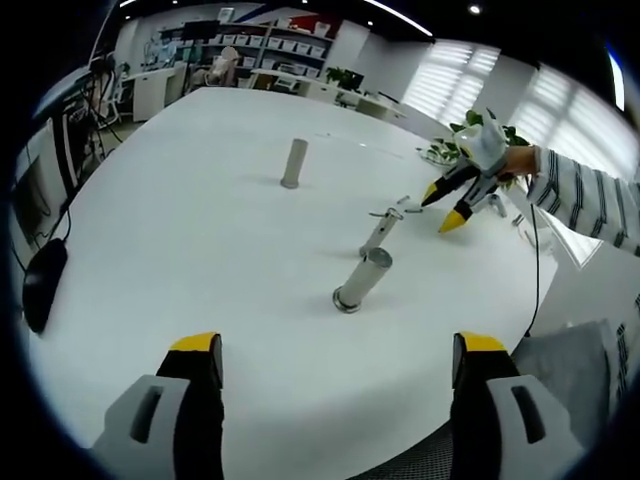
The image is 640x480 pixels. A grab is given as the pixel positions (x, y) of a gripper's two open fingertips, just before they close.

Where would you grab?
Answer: [[342, 264], [382, 297]]

